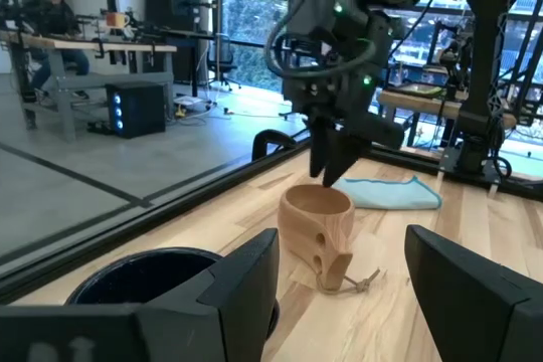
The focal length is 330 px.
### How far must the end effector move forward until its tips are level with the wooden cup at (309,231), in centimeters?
22.3 cm

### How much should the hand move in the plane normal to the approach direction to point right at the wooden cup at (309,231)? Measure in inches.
Left: 0.5 in, down: 4.6 in

